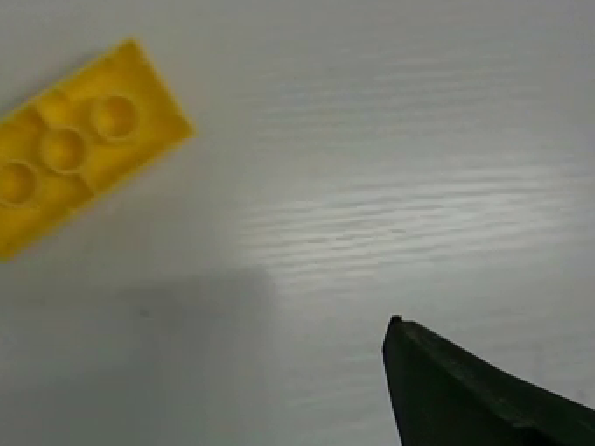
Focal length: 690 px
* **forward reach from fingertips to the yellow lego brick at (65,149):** 2 inches
